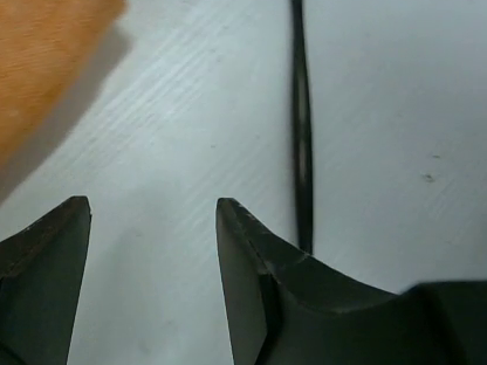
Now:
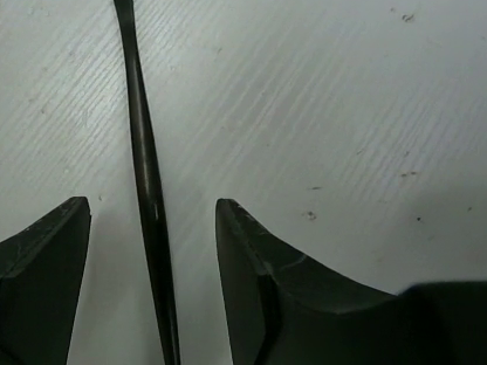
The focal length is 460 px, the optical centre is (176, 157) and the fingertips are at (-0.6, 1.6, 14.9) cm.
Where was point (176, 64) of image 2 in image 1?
[333, 40]
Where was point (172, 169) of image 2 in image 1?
[322, 120]
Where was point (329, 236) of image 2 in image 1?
[442, 199]
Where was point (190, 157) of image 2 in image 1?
[337, 114]
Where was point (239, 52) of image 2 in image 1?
[385, 38]
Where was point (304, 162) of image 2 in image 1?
[429, 133]
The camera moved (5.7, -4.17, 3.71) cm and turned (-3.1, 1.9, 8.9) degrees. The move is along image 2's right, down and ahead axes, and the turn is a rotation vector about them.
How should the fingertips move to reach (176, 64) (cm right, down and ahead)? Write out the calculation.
Same point in image 1: (333, 40)
Lens distortion: small
With the camera's turn undone = (333, 40) rotated by (3.1, -1.9, -8.9) degrees = (297, -7)
Parallax in x = 297 - 176 = 121 px
Pixels from centre = 297 - 176 = 121 px
Depth = (focal length × move right - pixels from centre × move ahead) / parallax = (460 × 5.7 - 121 × 3.71) / 121 = (2622 - 448.91) / 121 = 2173.09 / 121 = 18.0 cm
Right of the camera = (x - centre x) × depth / focal length = (176 - 176) × 18.0 / 460 = 0.0 cm
Down from the camera = (y - centre y) × depth / focal length = (64 - 157) × 18.0 / 460 = -3.6 cm
Offset = (right, down, depth) - fingertips = (0.0, -3.6, 18.0) - (-0.6, 1.6, 14.9) = (0.6, -5.2, 3.1) cm
If I closed now, would that point be between the fingertips? no
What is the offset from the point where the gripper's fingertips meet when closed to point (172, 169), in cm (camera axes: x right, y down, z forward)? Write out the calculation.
Same point in image 1: (322, 120)
Lens distortion: small
With the camera's turn undone = (322, 120) rotated by (3.1, -1.9, -8.9) degrees = (297, 74)
Parallax in x = 297 - 172 = 125 px
Pixels from centre = 297 - 176 = 121 px
Depth = (focal length × move right - pixels from centre × move ahead) / parallax = (460 × 5.7 - 121 × 3.71) / 125 = (2622 - 448.91) / 125 = 2173.09 / 125 = 17.4 cm
Right of the camera = (x - centre x) × depth / focal length = (172 - 176) × 17.4 / 460 = -0.2 cm
Down from the camera = (y - centre y) × depth / focal length = (169 - 157) × 17.4 / 460 = 0.5 cm
Offset = (right, down, depth) - fingertips = (-0.2, 0.5, 17.4) - (-0.6, 1.6, 14.9) = (0.4, -1.1, 2.5) cm
If I closed now, would that point be between the fingertips? no
